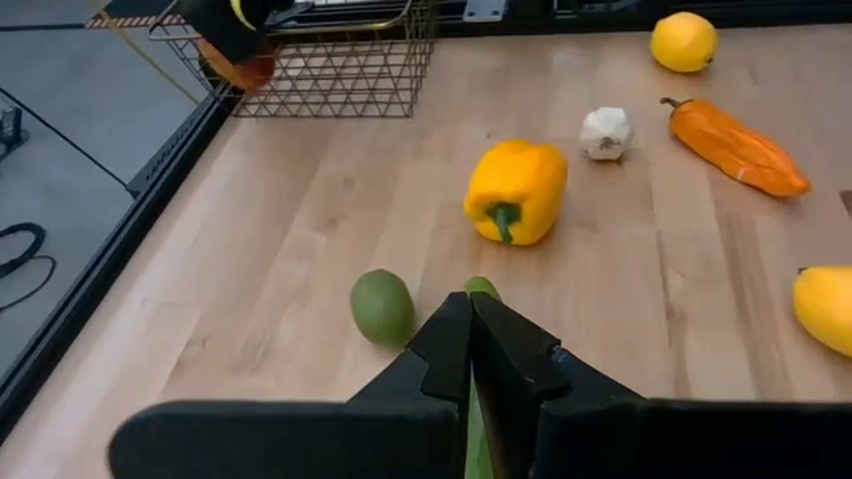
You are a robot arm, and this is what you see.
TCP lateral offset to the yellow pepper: 51 mm to the right
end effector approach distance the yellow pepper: 216 mm
